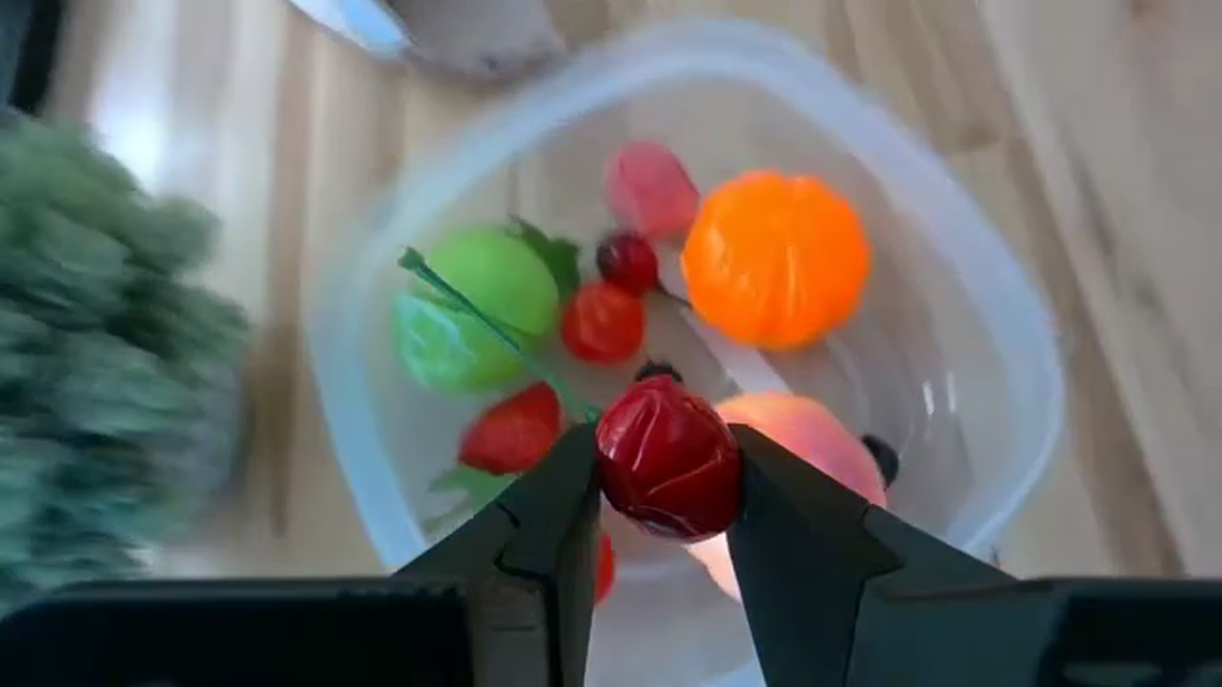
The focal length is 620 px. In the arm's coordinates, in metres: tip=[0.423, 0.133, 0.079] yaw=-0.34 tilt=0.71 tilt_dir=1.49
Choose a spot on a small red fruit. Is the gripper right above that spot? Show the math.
Small red fruit: pixel (667, 458)
Where the gripper would land: (673, 456)
Offset right in the image ≈ 0.001 m
Offset up in the image ≈ -0.004 m
Image right, in the arm's axes = (cos(yaw), sin(yaw)) = (cos(-0.34), sin(-0.34)) = (0.943, -0.333)
Image up, in the arm's axes = (-sin(yaw), cos(yaw)) = (0.333, 0.943)
Move = offset right × image right + offset up × image up = 0.001 × (0.943, -0.333) + (-0.004) × (0.333, 0.943) = (0.000, -0.004) m
Target = tip + move = (0.423, 0.133) + (0.000, -0.004) = (0.423, 0.129) m
Distance to move = √(0.000² + (-0.004)²) = 0.004 m
Lined up (within 0.02 m)? 0.004 < 0.02, so yes
